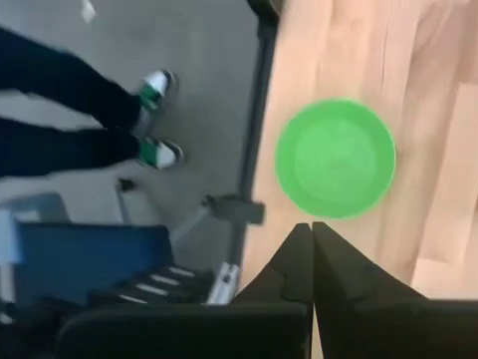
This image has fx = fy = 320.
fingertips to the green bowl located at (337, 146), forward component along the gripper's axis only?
25.7 cm.
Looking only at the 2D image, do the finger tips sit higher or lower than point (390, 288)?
Higher.
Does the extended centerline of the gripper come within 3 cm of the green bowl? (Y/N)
N.
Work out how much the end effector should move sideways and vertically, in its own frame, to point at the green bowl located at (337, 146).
Right 5.3 cm, down 3.5 cm.
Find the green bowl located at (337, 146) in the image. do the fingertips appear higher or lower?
Lower.
